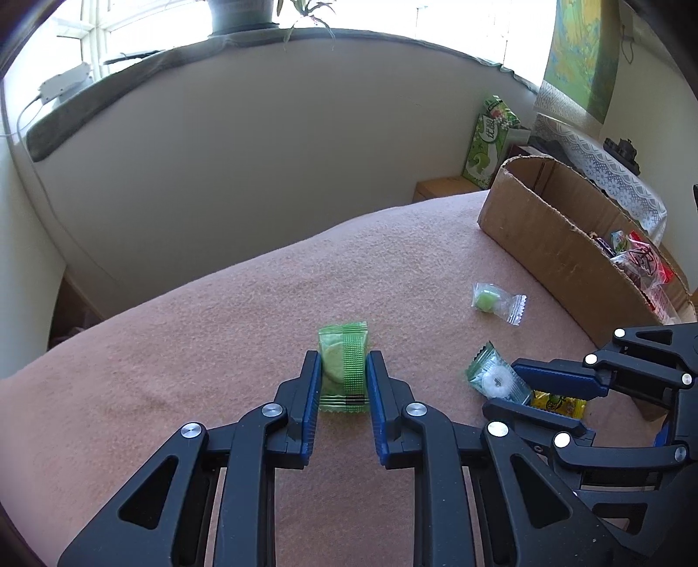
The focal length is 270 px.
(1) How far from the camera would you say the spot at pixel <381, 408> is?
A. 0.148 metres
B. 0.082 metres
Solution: B. 0.082 metres
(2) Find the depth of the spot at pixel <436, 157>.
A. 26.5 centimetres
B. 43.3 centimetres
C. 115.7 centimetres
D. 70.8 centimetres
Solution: D. 70.8 centimetres
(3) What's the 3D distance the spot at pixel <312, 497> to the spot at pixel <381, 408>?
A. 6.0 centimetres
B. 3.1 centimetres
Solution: A. 6.0 centimetres
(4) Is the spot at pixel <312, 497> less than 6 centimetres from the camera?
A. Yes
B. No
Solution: B. No
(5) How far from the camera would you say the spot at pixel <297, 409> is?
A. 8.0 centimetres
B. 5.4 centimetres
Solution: A. 8.0 centimetres
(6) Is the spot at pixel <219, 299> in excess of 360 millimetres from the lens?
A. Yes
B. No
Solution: B. No
